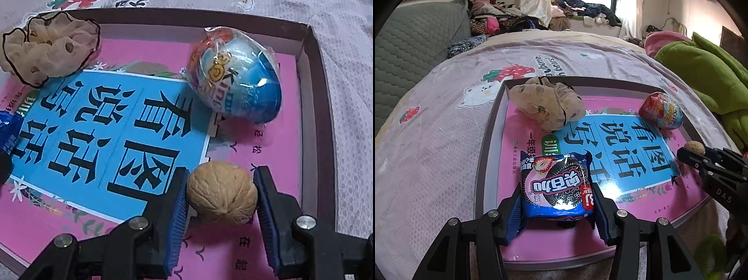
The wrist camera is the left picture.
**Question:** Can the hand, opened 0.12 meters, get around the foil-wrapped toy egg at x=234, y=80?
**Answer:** Yes.

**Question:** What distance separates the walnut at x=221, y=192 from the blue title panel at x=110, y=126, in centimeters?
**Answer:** 10.7 centimeters.

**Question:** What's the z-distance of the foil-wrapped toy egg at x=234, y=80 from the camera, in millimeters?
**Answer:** 137 millimeters.

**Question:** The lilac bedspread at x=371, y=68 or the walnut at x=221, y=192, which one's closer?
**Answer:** The walnut.

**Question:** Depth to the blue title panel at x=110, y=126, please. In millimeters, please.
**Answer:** 166 millimeters.

